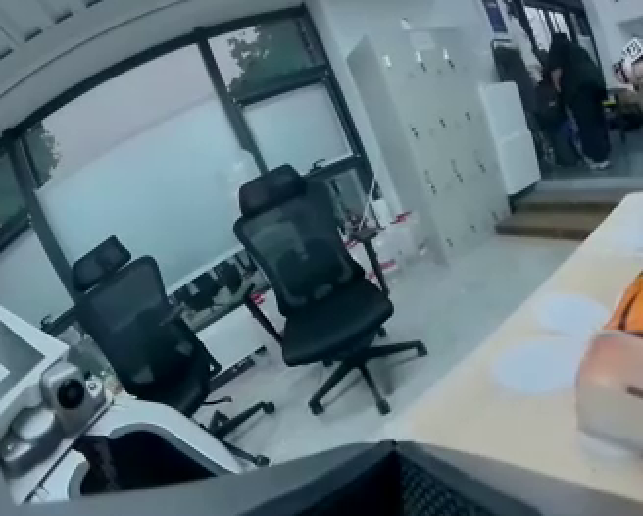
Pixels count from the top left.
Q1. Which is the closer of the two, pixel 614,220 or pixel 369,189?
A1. Pixel 614,220

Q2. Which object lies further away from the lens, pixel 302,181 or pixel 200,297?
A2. Pixel 200,297

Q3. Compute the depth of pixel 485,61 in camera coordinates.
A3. ~2.27 m

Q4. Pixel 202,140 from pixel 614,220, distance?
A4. ~2.64 m

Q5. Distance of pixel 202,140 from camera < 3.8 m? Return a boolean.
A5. True

